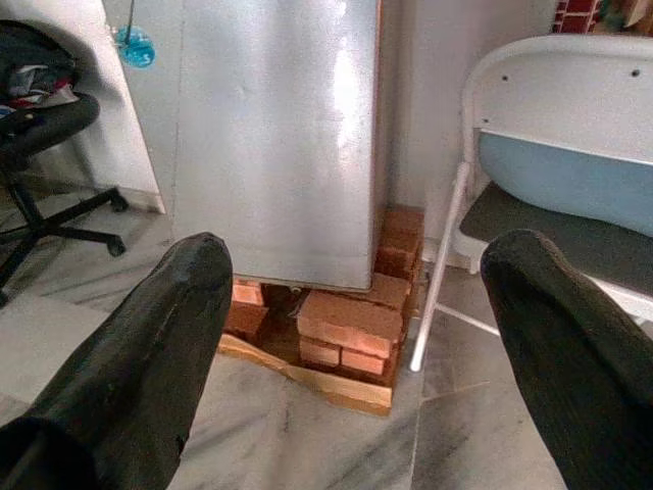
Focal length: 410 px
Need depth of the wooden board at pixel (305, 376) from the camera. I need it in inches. 36.1
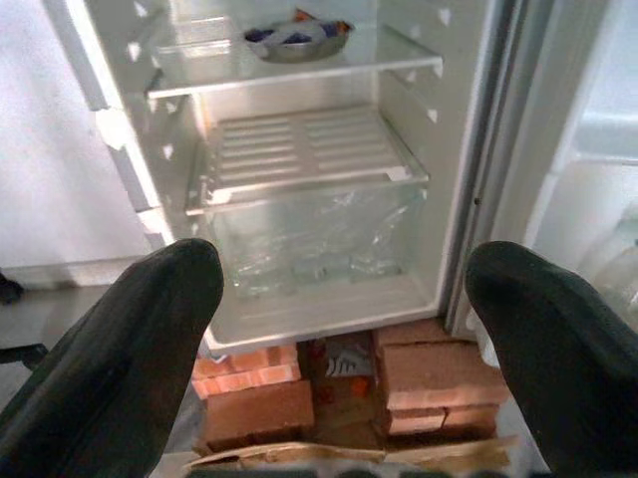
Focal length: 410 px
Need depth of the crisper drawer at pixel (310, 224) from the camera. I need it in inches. 26.2
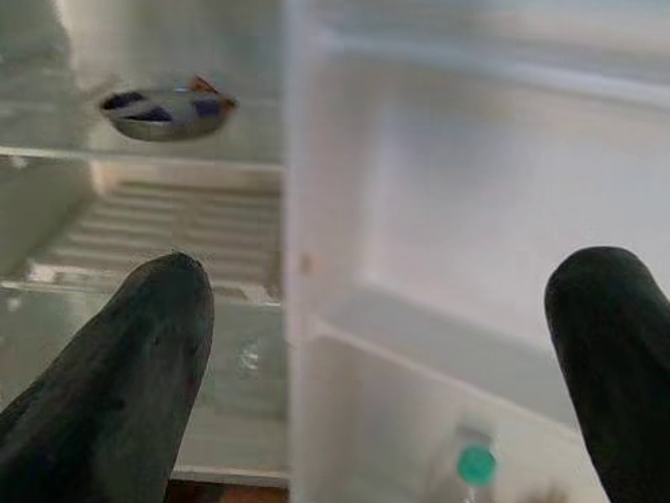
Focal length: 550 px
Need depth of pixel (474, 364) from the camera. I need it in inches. 13.9
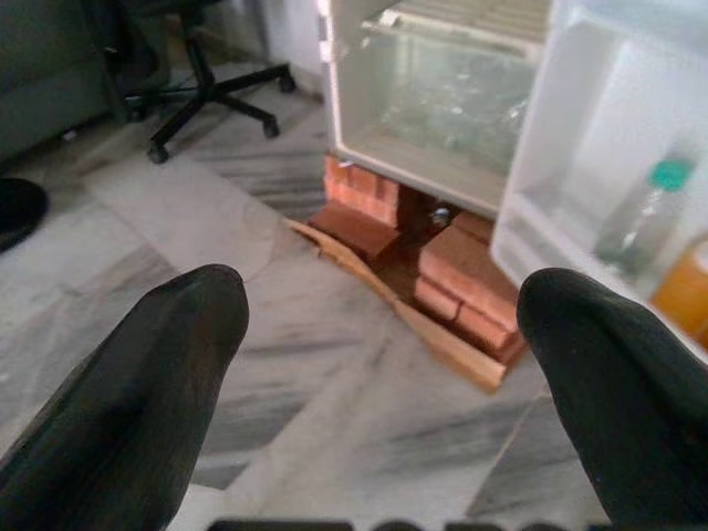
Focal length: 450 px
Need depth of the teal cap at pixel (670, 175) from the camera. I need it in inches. 16.4
